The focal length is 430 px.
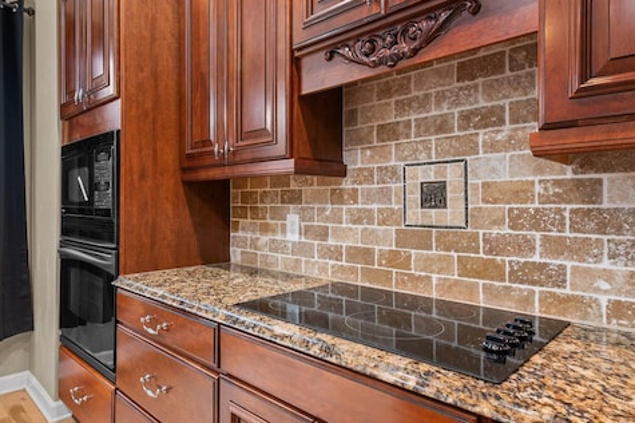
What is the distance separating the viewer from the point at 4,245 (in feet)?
8.13

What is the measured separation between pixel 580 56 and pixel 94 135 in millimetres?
1940

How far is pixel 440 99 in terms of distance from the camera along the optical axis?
4.84ft

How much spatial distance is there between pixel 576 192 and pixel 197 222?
1.58 metres

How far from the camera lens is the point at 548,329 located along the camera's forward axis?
115 centimetres

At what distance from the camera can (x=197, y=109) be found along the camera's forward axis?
1899mm

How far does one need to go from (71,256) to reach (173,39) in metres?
1.21

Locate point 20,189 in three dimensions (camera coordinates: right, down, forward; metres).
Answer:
(-1.88, -0.14, 2.55)

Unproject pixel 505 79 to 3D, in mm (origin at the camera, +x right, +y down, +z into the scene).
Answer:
(572, -404, 1331)

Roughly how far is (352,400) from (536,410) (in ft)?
1.25

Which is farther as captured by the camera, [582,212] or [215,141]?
[215,141]

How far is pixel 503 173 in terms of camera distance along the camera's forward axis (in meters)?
1.36

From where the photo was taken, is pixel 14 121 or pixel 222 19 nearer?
pixel 222 19

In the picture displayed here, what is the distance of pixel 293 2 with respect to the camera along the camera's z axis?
1475 mm

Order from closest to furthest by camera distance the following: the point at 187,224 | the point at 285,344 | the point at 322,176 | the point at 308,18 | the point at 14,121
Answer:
the point at 285,344, the point at 308,18, the point at 322,176, the point at 187,224, the point at 14,121

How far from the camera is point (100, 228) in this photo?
1.91 metres

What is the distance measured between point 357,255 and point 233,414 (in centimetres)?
74

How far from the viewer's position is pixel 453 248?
1466 millimetres

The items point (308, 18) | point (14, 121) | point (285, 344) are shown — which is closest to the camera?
point (285, 344)

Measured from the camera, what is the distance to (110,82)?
6.08 feet

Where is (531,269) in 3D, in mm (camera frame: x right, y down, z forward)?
(623, 168, 1310)

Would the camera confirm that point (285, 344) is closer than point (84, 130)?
Yes

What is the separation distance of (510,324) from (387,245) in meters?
0.56
